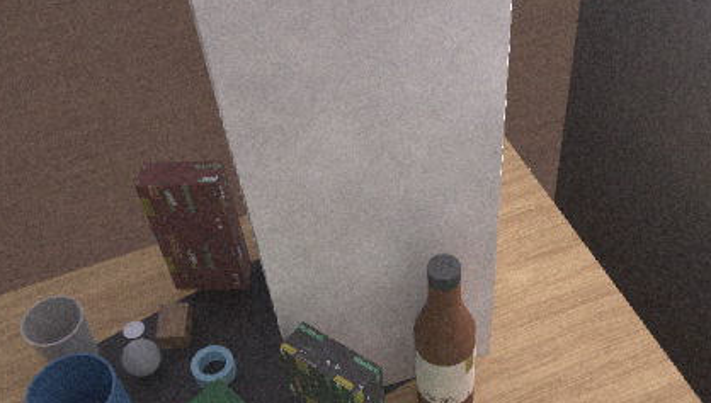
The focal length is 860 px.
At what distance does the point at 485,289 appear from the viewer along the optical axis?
0.862 m

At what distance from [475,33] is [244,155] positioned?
0.634ft

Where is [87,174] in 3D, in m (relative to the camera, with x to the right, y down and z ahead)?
(-0.801, -0.079, 2.595)

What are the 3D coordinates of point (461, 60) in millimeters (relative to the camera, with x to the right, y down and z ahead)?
(80, -105, 647)

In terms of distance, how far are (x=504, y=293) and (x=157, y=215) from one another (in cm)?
41.1

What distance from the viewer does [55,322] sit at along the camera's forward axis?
95.2 centimetres

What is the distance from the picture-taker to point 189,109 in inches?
108.76

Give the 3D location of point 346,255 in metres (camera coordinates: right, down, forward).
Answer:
(-0.008, 0.049, 0.764)

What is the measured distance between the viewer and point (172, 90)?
2836 mm

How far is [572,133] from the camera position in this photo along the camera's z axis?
1.239m

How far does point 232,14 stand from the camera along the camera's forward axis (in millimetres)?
567

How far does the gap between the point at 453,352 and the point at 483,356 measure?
0.543 ft

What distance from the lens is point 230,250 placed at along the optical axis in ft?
3.263

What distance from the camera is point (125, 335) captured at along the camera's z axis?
3.322 feet

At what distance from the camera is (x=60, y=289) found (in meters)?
1.074
